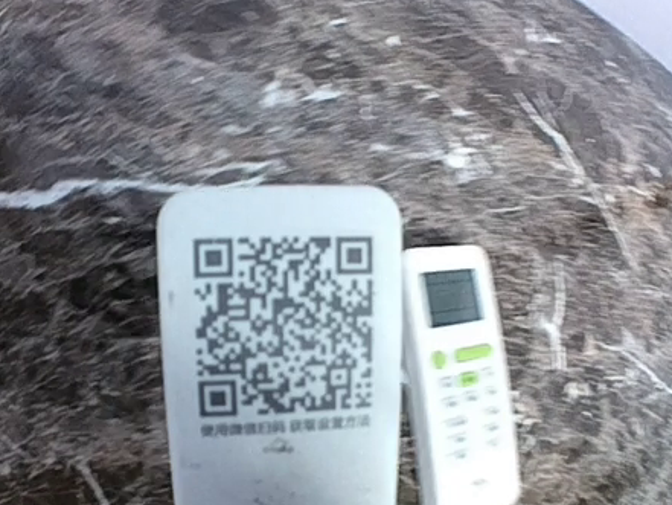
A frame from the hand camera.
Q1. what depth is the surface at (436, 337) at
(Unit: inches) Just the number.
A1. 9.5

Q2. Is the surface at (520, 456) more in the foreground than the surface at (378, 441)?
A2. Nope.

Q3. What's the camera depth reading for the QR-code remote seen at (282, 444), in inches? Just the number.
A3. 2.8

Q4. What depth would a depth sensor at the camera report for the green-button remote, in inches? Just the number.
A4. 9.5

